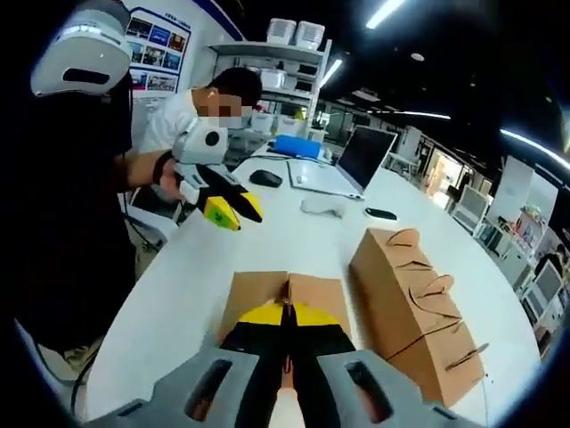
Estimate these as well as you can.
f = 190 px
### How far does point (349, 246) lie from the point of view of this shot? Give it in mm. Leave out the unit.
376

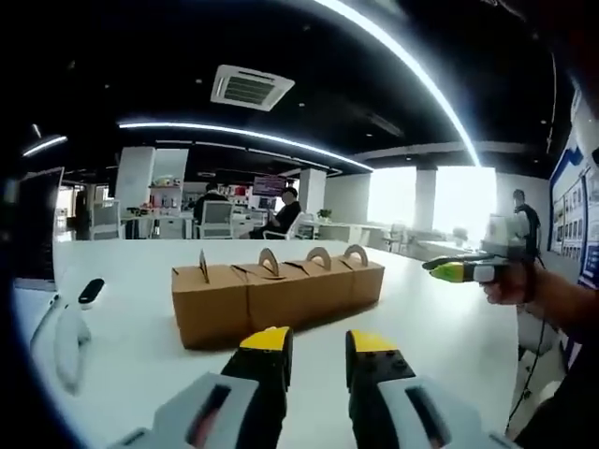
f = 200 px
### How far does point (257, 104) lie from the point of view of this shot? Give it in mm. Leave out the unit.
2170

